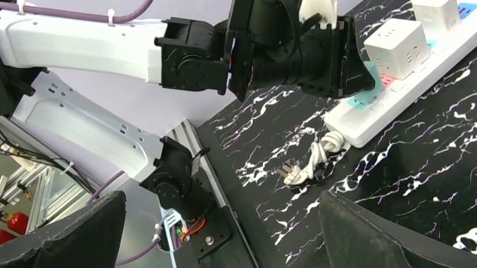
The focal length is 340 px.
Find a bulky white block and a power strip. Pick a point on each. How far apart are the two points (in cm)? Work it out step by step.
Bulky white block: pixel (397, 47), depth ~ 46.5 cm
Power strip: pixel (360, 121), depth ~ 49.7 cm
Difference in the image plane ~ 10.7 cm
Depth difference = 49.7 - 46.5 = 3.2 cm
Distance = sqrt(difference in the image plane**2 + depth difference**2) = sqrt(10.7**2 + 3.2**2) = 11.2 cm
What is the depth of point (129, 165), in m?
0.490
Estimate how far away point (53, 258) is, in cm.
8.7
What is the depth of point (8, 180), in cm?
128.3
